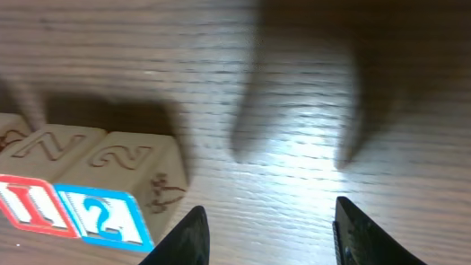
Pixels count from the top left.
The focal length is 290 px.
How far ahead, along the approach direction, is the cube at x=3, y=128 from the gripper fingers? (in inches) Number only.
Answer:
1.2
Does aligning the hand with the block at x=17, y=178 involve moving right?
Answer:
No.
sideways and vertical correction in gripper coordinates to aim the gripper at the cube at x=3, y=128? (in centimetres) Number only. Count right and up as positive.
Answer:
(-10.3, 2.0)
